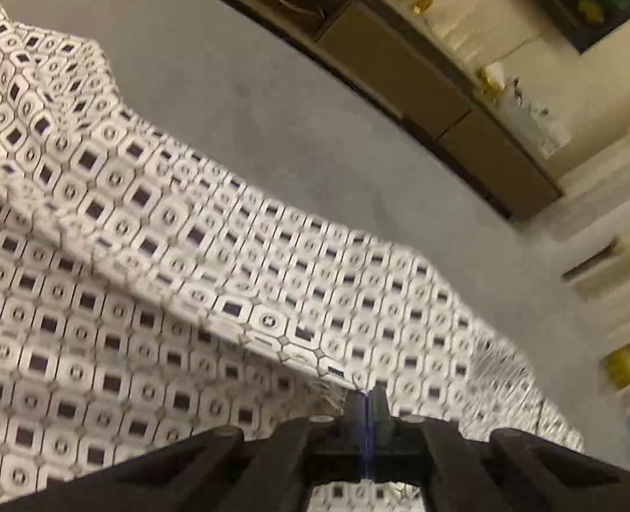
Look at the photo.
> Give the 3D distance separating pixel (601, 392) and pixel (414, 199).
Roughly 0.43 m.
> Any idea how far pixel (574, 116) is from pixel (615, 125)?
~0.23 m
> Does the camera see pixel (574, 116) from a shorter distance than pixel (280, 2)? Yes or no?
no
> Distance of pixel (601, 392) from the lens?
Roughly 0.53 m from the viewpoint.
> Need depth of pixel (414, 199) from the camera.
Depth: 0.43 m.
> Which is further into the scene, pixel (603, 37) or pixel (615, 125)?
Farther: pixel (615, 125)
> Between pixel (603, 37) and pixel (280, 2), how far is it?
roughly 1.27 m
